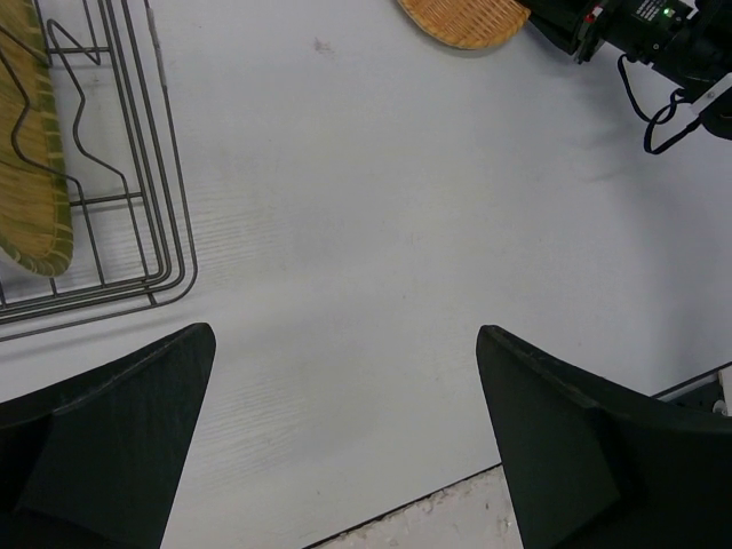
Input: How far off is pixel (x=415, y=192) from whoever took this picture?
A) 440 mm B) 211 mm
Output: A
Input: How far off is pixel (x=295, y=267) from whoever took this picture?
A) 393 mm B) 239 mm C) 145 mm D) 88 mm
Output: A
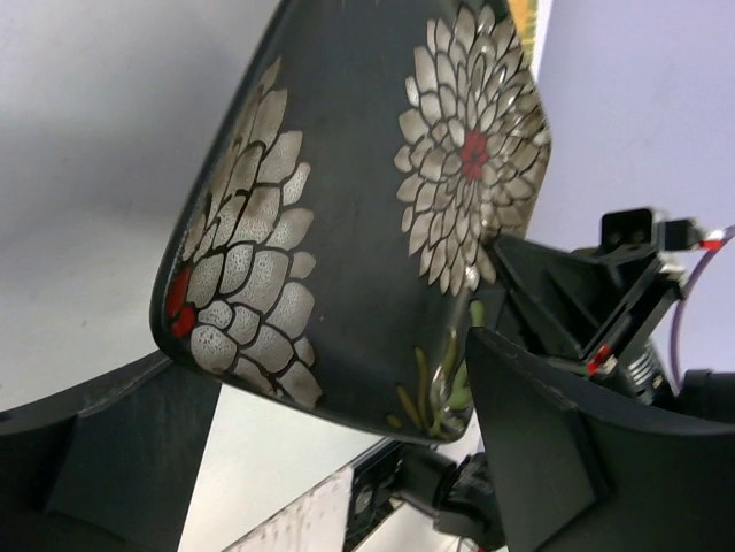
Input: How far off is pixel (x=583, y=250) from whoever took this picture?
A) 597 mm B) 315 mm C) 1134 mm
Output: B
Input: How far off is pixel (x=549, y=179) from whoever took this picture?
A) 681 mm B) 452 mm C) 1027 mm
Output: A
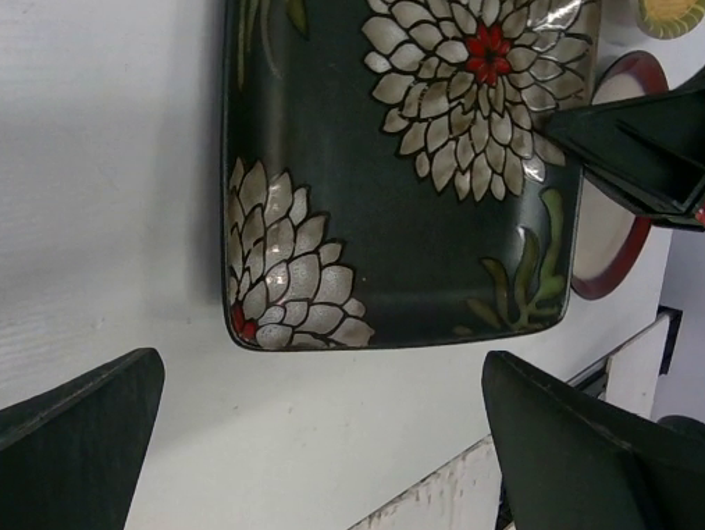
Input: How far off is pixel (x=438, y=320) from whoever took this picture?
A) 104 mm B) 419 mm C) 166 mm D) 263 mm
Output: D
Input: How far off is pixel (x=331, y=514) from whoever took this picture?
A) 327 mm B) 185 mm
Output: A
